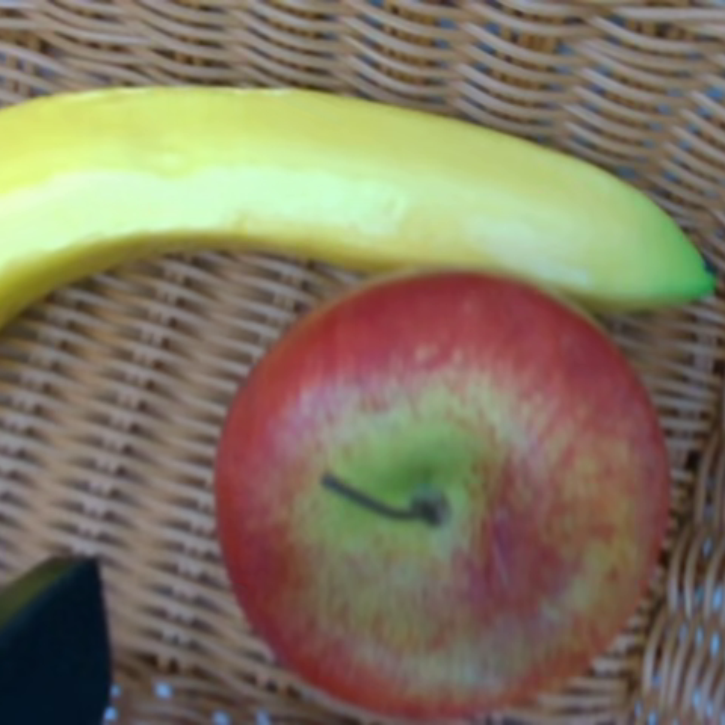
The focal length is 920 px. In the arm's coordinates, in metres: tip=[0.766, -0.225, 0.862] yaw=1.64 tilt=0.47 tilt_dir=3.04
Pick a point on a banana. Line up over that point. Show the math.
Banana: at (86, 182)
Where the gripper would land: (443, 570)
Error right in the image ≈ -0.063 m
Error up in the image ≈ 0.069 m
Image right, in the arm's axes = (cos(yaw), sin(yaw)) = (cos(1.64), sin(1.64)) = (-0.069, 0.998)
Image up, in the arm's axes = (-sin(yaw), cos(yaw)) = (-0.998, -0.069)
Move = error right · image right + error up · image up = -0.063 · (-0.069, 0.998) + 0.069 · (-0.998, -0.069) = (-0.065, -0.068) m
New position = tip + move = (0.766, -0.225) + (-0.065, -0.068) = (0.701, -0.293) m
Distance to move = √((-0.065)² + (-0.068)²) = 0.094 m
Lined up to begin with (within 0.02 m)? 0.094 ≥ 0.02, so no
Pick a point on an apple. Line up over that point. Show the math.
Apple: at (443, 461)
Where the gripper would land: (443, 570)
Error right in the image ≈ 0.000 m
Error up in the image ≈ 0.017 m
Image right, in the arm's axes = (cos(yaw), sin(yaw)) = (cos(1.64), sin(1.64)) = (-0.069, 0.998)
Image up, in the arm's axes = (-sin(yaw), cos(yaw)) = (-0.998, -0.069)
Move = error right · image right + error up · image up = 0.000 · (-0.069, 0.998) + 0.017 · (-0.998, -0.069) = (-0.017, -0.001) m
New position = tip + move = (0.766, -0.225) + (-0.017, -0.001) = (0.749, -0.226) m
Distance to move = √((-0.017)² + (-0.001)²) = 0.017 m
Lined up to begin with (within 0.02 m)? 0.017 < 0.02, so yes
